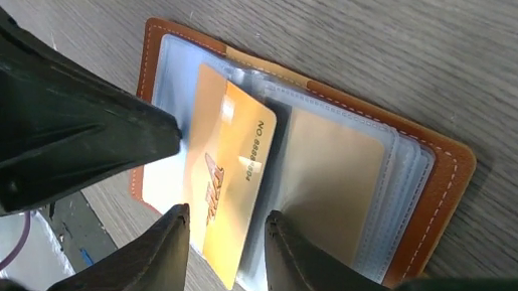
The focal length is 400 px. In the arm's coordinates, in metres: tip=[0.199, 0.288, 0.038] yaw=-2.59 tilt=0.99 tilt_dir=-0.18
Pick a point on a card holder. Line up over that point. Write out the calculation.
Card holder: at (404, 229)
Spot straight below the gripper: (246, 209)
Gap right in the image ≈ 0.061 m
Gap up in the image ≈ 0.011 m (measured in the arm's xy plane; from this camera angle, the point appears below the landing spot)
Image right, in the arm's axes = (cos(yaw), sin(yaw)) = (cos(-2.59), sin(-2.59)) = (-0.852, -0.524)
Image up, in the arm's axes = (-sin(yaw), cos(yaw)) = (0.524, -0.852)
Move = gap right · image right + gap up · image up = 0.061 · (-0.852, -0.524) + 0.011 · (0.524, -0.852) = (-0.046, -0.041) m
Target = tip + move = (0.199, 0.288) + (-0.046, -0.041) = (0.153, 0.247) m
Length of the move = √((-0.046)² + (-0.041)²) = 0.062 m
Lined up before the move (within 0.02 m)? 0.062 ≥ 0.02, so no
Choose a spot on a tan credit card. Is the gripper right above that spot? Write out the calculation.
Tan credit card: at (232, 126)
Spot straight below the gripper: (246, 209)
Gap right in the image ≈ -0.008 m
Gap up in the image ≈ 0.032 m
Image right, in the arm's axes = (cos(yaw), sin(yaw)) = (cos(-2.59), sin(-2.59)) = (-0.852, -0.524)
Image up, in the arm's axes = (-sin(yaw), cos(yaw)) = (0.524, -0.852)
Move = gap right · image right + gap up · image up = -0.008 · (-0.852, -0.524) + 0.032 · (0.524, -0.852) = (0.024, -0.023) m
Target = tip + move = (0.199, 0.288) + (0.024, -0.023) = (0.223, 0.265) m
Length of the move = √(0.024² + (-0.023)²) = 0.033 m
Lined up (within 0.02 m)? 0.033 ≥ 0.02, so no
